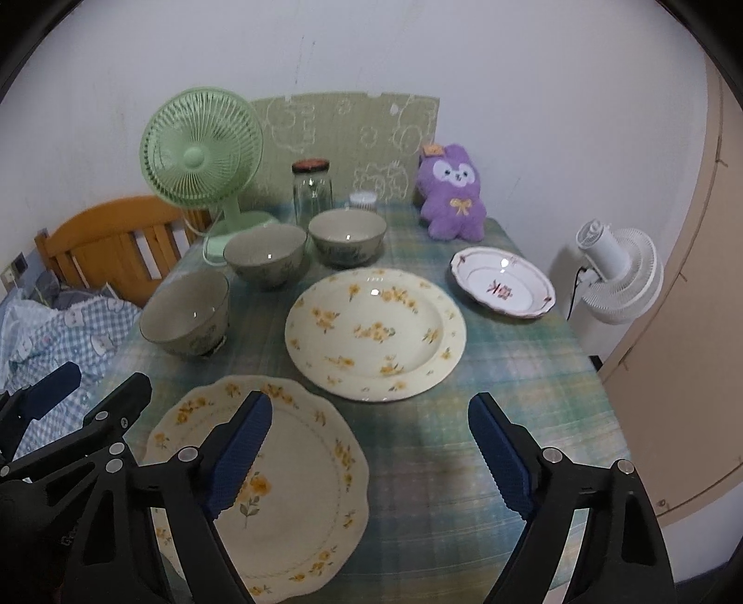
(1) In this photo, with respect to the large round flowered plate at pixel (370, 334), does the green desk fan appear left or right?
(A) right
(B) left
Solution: (B) left
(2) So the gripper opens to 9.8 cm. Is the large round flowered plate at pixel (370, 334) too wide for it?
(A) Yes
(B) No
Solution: (A) Yes
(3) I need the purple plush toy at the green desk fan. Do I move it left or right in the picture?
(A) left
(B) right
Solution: (A) left
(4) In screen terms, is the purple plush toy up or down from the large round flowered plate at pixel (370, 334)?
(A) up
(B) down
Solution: (A) up
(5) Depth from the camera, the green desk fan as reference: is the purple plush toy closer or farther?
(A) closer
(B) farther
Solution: (B) farther
